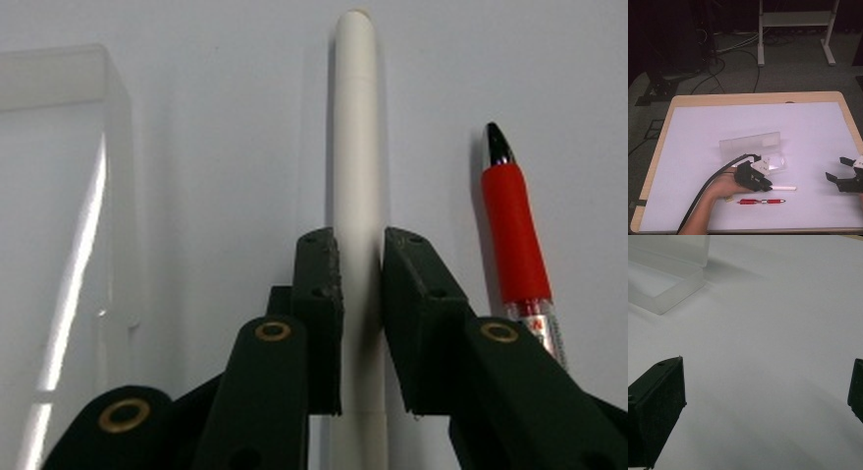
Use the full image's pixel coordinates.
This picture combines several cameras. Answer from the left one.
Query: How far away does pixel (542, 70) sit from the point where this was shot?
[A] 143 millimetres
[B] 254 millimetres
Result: [A] 143 millimetres
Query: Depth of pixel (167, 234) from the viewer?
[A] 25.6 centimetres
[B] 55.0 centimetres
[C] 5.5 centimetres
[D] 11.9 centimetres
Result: [D] 11.9 centimetres
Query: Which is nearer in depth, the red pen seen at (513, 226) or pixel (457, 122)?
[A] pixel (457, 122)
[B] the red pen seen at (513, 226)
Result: [B] the red pen seen at (513, 226)
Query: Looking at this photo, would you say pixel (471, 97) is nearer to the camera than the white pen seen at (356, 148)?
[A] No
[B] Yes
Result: [A] No
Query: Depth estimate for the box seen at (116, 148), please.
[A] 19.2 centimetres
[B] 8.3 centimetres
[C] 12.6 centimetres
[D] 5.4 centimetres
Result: [C] 12.6 centimetres
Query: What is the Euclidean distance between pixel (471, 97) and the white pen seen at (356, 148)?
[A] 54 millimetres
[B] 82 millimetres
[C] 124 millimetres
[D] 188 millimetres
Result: [A] 54 millimetres
